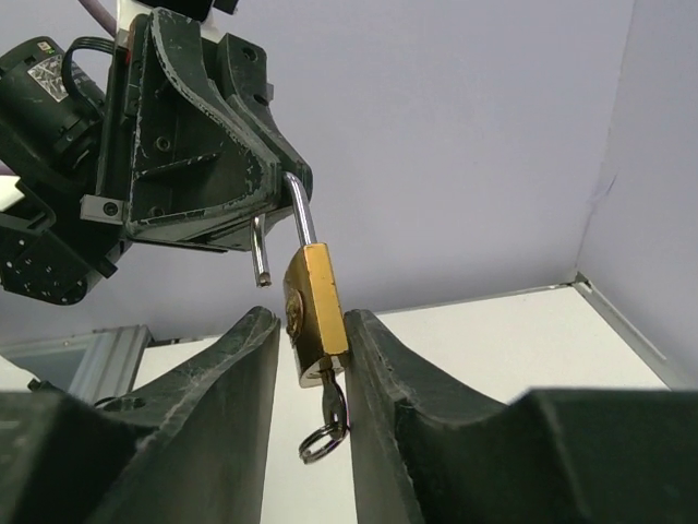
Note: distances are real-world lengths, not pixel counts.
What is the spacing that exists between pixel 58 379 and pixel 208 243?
0.640m

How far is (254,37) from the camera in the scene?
555 mm

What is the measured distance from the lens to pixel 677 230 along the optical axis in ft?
1.983

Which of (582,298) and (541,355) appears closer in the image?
(541,355)

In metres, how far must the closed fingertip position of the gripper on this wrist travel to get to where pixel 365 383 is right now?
0.056

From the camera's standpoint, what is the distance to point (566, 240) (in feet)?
2.600

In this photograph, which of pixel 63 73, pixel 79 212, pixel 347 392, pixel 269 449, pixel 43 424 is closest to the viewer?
pixel 43 424

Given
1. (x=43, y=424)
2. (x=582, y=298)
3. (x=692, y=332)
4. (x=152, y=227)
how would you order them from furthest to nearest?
(x=582, y=298) → (x=692, y=332) → (x=152, y=227) → (x=43, y=424)

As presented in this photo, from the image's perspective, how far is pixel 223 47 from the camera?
216 mm

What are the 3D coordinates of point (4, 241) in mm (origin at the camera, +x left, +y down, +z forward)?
(216, -13, 278)

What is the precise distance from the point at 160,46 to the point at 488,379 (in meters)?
0.569

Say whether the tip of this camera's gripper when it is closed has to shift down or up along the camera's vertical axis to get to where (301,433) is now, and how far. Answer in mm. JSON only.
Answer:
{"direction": "down", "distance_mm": 194}

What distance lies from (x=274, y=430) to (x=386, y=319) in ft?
0.830

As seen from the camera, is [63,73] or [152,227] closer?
[152,227]

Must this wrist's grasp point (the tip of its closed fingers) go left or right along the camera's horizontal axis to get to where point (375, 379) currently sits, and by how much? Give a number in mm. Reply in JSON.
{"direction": "right", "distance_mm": 18}

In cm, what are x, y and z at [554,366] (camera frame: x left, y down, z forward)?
(-27.3, 13.9, 64.6)

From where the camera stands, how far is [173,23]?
0.199m

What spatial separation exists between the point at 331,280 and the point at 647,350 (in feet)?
2.273

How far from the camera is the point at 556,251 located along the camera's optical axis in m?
0.802

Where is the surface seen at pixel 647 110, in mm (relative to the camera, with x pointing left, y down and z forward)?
(-378, -193, 620)

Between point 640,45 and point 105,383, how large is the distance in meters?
0.848

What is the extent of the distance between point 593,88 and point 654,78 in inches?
2.89

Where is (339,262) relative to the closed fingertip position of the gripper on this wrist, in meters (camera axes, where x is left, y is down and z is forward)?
(0.004, -0.017, 0.597)

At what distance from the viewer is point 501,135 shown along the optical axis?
0.674 metres

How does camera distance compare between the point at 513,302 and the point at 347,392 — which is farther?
the point at 513,302

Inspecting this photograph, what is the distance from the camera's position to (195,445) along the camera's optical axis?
0.049m

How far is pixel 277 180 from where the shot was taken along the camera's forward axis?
0.144 metres
